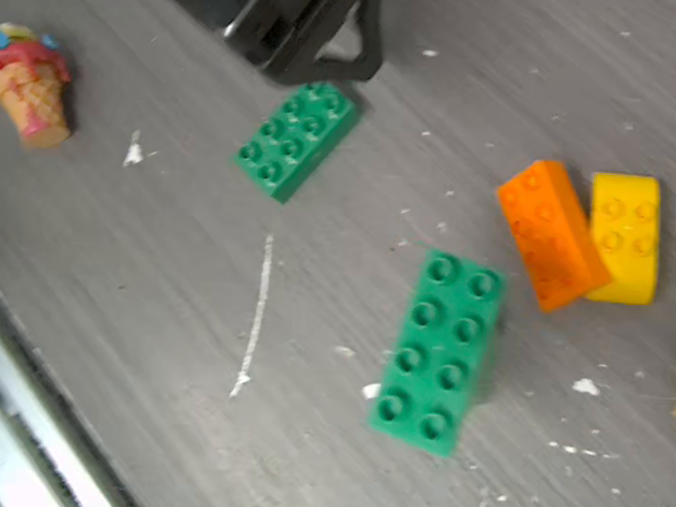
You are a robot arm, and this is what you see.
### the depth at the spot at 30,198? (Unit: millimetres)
412 millimetres.

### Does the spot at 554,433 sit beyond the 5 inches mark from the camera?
Yes.

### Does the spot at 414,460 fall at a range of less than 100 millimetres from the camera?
No.

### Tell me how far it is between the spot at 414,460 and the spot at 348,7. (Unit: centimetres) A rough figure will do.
I'd say 20 centimetres.

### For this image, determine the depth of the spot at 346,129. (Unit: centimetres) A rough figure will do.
I'd estimate 36 centimetres.

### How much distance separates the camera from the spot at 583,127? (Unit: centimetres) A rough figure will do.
Around 32 centimetres.

